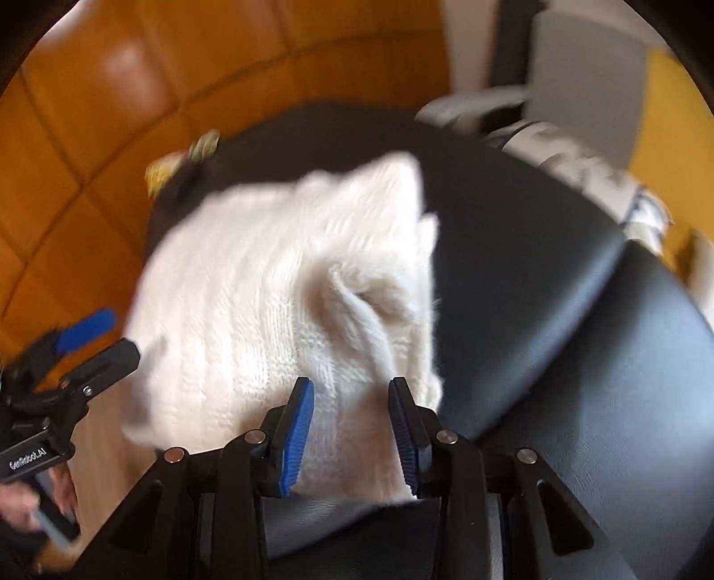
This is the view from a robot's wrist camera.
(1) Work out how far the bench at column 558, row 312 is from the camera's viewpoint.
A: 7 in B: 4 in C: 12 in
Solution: A
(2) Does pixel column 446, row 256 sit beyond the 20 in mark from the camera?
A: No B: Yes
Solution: A
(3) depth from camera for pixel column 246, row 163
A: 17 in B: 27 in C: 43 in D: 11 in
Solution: A
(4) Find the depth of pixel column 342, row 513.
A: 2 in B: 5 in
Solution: B
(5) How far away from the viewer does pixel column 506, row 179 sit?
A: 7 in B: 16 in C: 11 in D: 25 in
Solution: C
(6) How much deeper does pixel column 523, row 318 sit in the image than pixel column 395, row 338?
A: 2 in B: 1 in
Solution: A
